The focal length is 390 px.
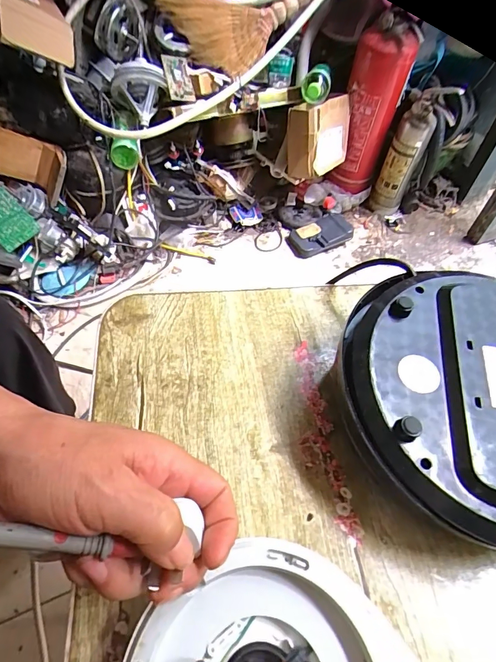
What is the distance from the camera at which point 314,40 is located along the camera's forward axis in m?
1.11

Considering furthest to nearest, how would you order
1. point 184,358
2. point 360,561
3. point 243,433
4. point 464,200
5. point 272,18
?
point 464,200, point 272,18, point 184,358, point 243,433, point 360,561

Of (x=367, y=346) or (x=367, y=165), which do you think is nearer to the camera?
(x=367, y=346)

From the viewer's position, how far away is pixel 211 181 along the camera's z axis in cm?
110.0

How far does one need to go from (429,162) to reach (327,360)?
1050mm

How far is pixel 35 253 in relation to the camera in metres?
0.96

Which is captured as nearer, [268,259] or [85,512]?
[85,512]

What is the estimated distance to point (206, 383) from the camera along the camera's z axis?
0.34 meters

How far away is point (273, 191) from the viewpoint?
119.0 cm

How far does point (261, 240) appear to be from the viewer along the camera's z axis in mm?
1158

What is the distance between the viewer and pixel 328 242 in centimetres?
112.5

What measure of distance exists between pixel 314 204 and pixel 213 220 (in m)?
0.32

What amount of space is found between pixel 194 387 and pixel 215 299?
10.4 centimetres

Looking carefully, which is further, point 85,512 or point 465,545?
point 465,545

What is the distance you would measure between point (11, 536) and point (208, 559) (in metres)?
0.09

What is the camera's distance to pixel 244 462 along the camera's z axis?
0.30 m

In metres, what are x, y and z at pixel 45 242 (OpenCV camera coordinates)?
(-0.491, -0.214, 0.954)

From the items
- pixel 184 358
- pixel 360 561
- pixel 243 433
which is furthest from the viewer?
pixel 184 358

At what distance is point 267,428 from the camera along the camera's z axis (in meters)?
0.32

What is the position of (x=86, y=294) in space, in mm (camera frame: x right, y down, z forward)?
(-396, -89, 965)

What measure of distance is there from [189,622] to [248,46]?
3.908ft

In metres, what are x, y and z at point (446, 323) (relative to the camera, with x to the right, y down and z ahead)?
(0.154, -0.006, 0.310)

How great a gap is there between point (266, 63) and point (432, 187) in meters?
0.63
